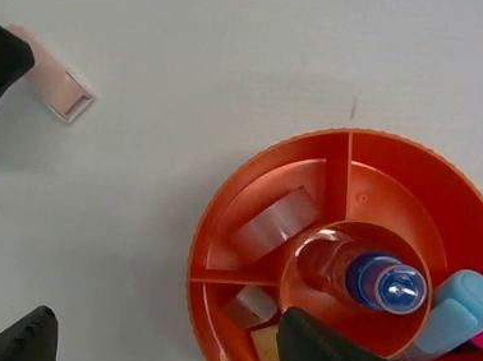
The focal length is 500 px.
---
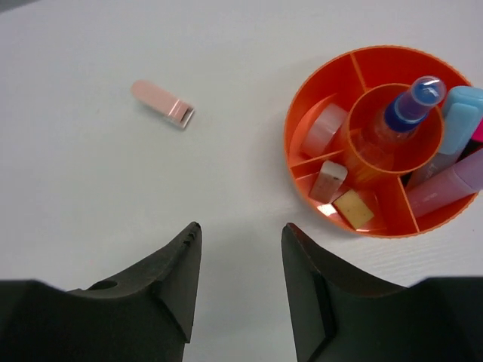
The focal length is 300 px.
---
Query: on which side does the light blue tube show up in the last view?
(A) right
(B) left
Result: (A)
